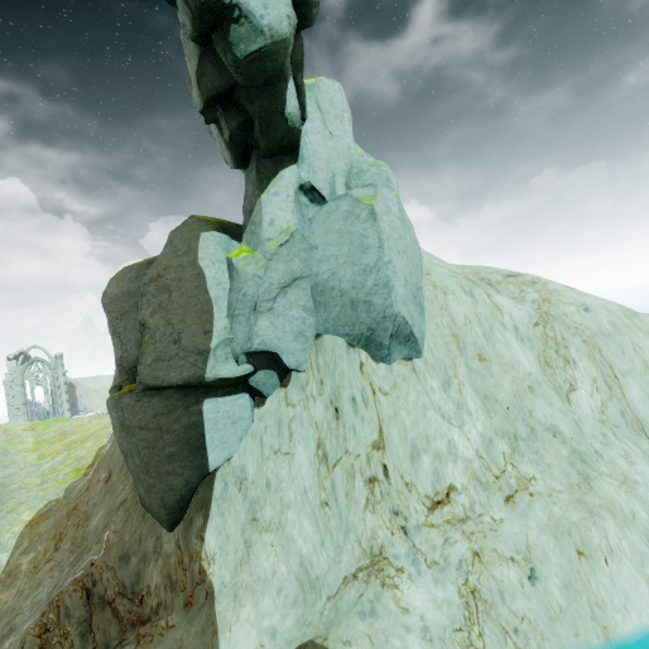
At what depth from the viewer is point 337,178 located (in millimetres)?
15244

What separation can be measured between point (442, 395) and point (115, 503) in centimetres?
1436

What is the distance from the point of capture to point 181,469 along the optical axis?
1486 cm

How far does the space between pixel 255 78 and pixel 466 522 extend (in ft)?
49.7

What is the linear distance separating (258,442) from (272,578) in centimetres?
431

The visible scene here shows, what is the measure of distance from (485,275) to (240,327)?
36.0 feet

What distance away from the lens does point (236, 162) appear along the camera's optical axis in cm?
1550

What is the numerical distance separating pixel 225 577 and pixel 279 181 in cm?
1373

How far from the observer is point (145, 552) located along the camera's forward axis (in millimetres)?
14914

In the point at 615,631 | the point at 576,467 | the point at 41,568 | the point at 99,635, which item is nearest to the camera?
the point at 615,631

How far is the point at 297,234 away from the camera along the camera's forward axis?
13.9m

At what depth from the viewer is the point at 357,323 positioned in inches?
565

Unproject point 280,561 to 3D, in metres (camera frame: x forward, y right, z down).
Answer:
(13.49, -1.42, 7.67)

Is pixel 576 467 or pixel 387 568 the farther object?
pixel 576 467

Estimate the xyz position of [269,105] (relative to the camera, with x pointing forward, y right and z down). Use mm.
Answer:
(13085, -1820, -7283)

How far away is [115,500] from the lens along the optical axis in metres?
17.7

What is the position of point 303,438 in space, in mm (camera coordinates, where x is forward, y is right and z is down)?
(14543, -741, 4026)

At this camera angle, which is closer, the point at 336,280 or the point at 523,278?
the point at 336,280

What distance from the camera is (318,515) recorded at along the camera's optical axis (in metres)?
13.6

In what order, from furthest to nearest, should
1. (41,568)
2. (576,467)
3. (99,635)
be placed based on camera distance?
(41,568), (99,635), (576,467)

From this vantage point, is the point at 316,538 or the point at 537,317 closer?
the point at 316,538

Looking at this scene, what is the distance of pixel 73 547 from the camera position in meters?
17.1

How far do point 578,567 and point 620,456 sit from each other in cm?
398
